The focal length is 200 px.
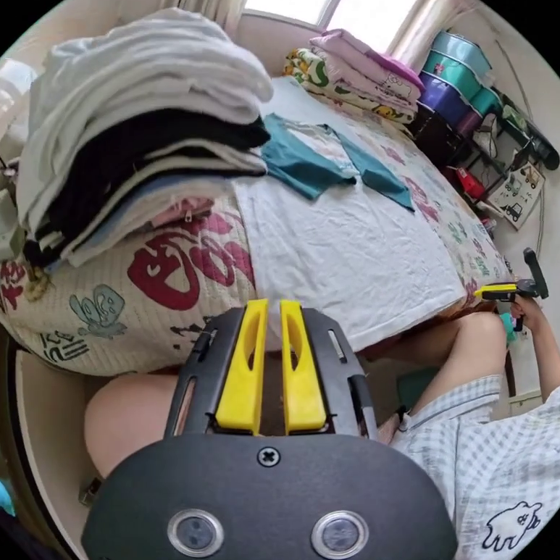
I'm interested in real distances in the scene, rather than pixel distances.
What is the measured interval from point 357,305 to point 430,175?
135.0 centimetres

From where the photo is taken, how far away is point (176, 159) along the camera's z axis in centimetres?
16.9

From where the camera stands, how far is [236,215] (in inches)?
15.16

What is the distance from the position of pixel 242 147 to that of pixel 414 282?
460 millimetres

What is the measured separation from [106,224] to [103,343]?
22.4 centimetres

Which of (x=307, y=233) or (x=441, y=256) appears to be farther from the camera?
(x=441, y=256)

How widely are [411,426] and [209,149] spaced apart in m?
0.68

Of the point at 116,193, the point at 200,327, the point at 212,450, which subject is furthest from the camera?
the point at 200,327

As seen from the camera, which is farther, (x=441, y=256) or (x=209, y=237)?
(x=441, y=256)

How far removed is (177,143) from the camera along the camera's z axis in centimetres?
15.3

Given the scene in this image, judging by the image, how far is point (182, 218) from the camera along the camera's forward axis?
346 mm

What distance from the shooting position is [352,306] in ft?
1.15

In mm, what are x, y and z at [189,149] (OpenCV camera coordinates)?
(-90, -135, 173)

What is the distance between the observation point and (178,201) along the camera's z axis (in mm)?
276

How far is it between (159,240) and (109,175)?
170mm

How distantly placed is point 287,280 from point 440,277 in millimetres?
480

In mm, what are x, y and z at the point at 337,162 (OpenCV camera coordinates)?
(187, -384, 594)

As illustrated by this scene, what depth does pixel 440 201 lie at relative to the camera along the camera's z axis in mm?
870

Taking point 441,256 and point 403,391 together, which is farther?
point 403,391

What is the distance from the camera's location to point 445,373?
1.354 feet

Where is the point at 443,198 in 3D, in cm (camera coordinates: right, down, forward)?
(96.7, -50.4, 93.2)

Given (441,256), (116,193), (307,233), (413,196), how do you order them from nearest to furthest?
(116,193) → (307,233) → (441,256) → (413,196)

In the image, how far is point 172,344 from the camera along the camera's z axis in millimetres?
324
